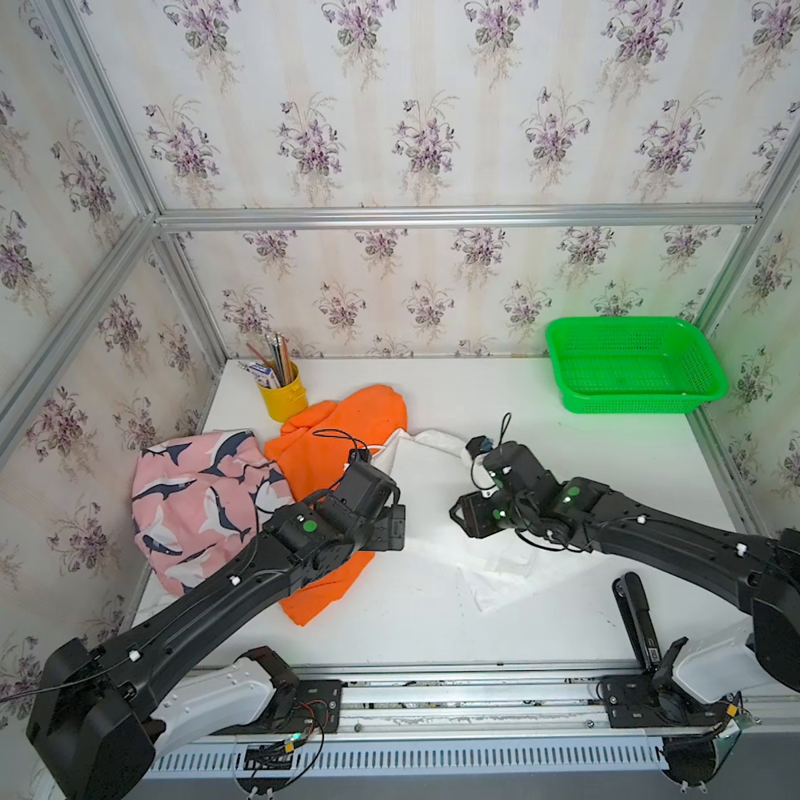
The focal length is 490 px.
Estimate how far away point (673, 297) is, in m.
1.146
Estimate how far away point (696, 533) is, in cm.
50.2
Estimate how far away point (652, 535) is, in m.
0.541
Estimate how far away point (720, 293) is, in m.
1.102
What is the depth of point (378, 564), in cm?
90.7
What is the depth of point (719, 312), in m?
1.137
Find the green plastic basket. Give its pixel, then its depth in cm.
(603, 366), 122.7 cm
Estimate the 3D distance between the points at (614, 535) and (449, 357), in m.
0.783
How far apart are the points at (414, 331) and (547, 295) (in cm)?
33.4
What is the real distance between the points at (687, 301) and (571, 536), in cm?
82.6
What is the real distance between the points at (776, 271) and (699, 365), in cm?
25.1
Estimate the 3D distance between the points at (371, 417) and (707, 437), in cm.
76.3
